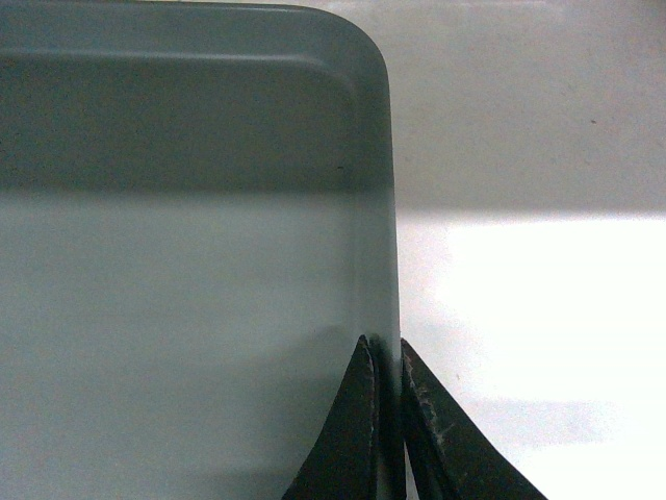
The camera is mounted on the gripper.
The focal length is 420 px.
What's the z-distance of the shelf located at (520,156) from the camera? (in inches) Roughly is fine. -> Approximately 9 inches.
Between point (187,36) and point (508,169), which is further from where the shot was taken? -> Point (508,169) is further away.
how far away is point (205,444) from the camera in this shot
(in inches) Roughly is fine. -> Roughly 4 inches from the viewpoint.
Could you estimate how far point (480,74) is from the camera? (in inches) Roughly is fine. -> Depth: 11 inches.
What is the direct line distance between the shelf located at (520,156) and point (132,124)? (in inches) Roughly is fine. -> It's about 8 inches.
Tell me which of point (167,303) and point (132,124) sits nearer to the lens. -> point (167,303)
